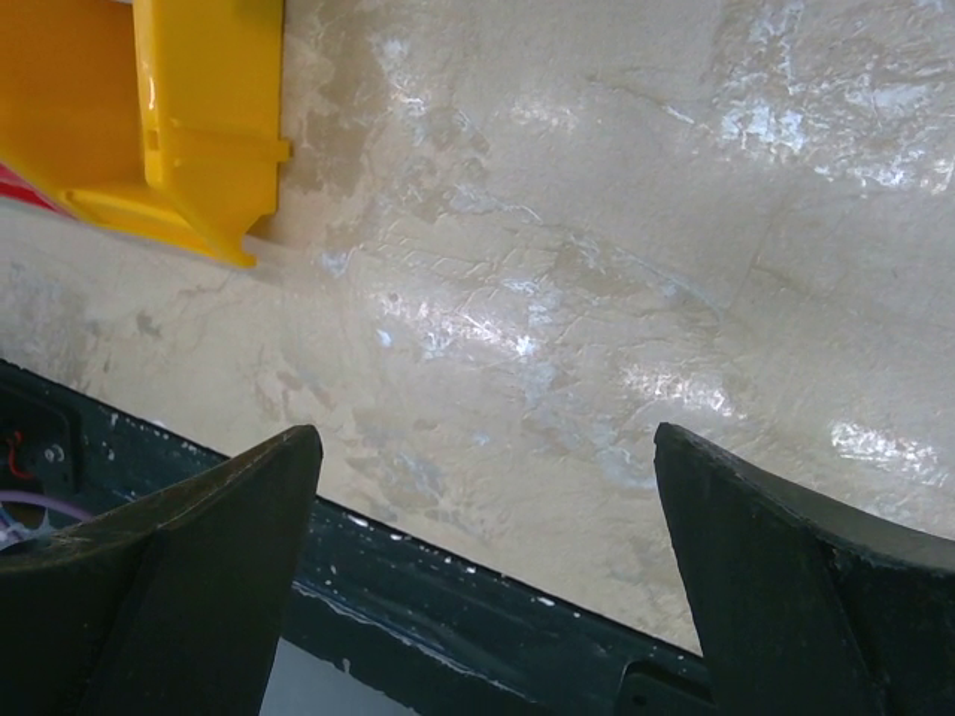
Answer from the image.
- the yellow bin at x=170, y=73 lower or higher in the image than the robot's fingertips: higher
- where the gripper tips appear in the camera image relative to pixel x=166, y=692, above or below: above
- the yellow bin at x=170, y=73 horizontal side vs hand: left
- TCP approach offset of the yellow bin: 14.8 centimeters
